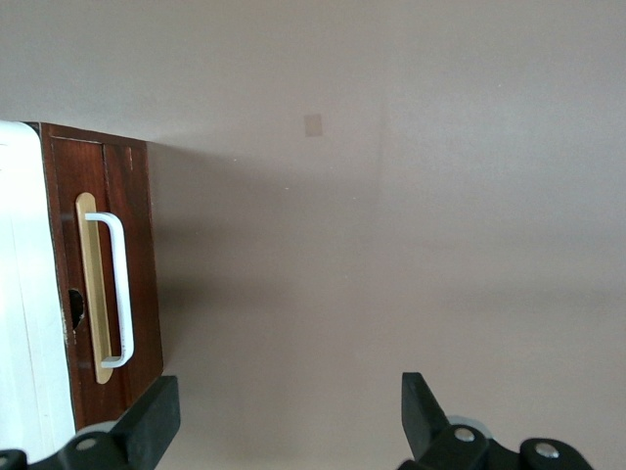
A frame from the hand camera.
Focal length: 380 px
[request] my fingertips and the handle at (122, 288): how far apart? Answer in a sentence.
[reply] The gap between the jaw tips and the handle at (122, 288) is about 0.314 m.
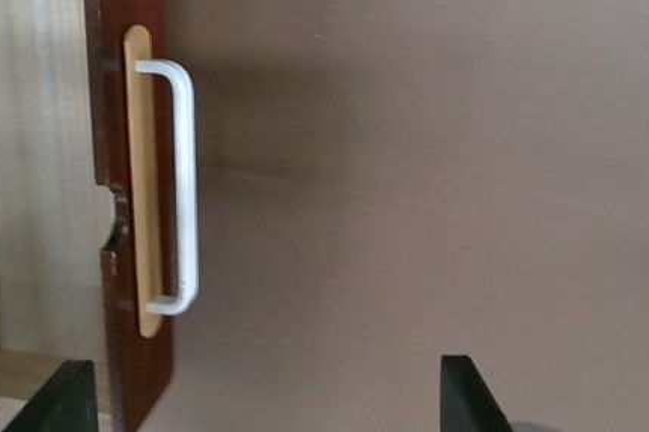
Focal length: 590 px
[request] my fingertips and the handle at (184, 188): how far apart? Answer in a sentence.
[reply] The gap between the jaw tips and the handle at (184, 188) is about 0.216 m.
